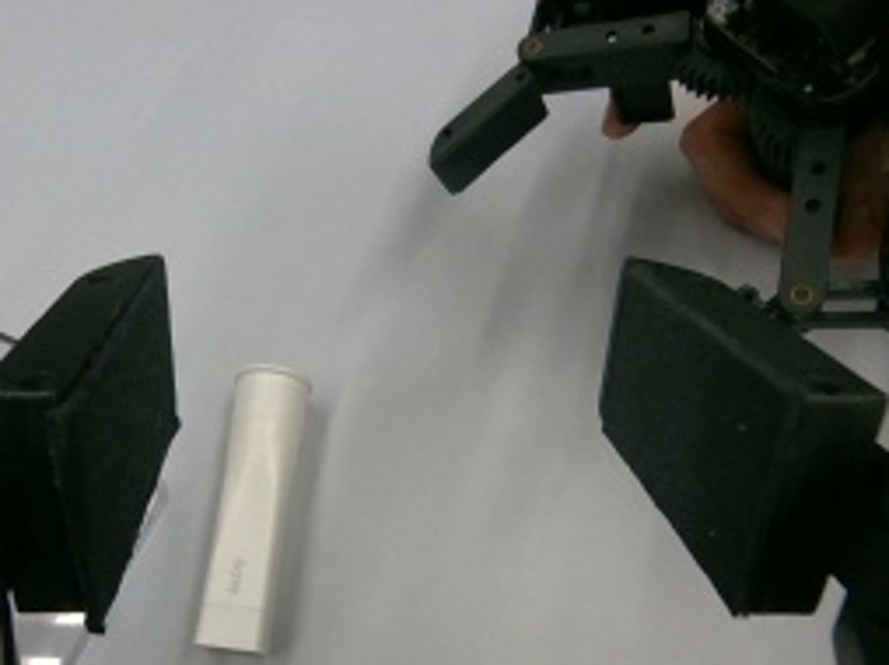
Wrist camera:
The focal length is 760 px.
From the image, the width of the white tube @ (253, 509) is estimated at 2 cm.
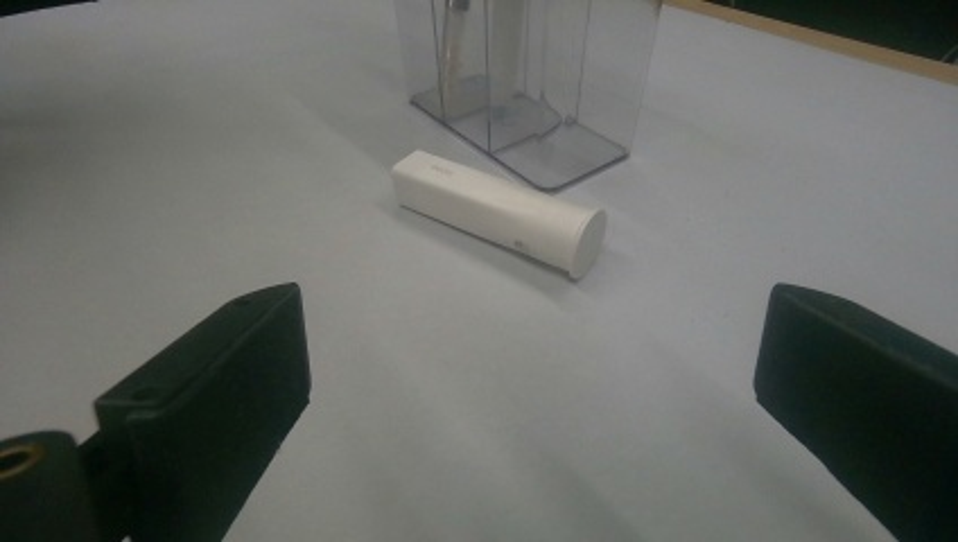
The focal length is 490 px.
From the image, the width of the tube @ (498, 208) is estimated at 2 cm.
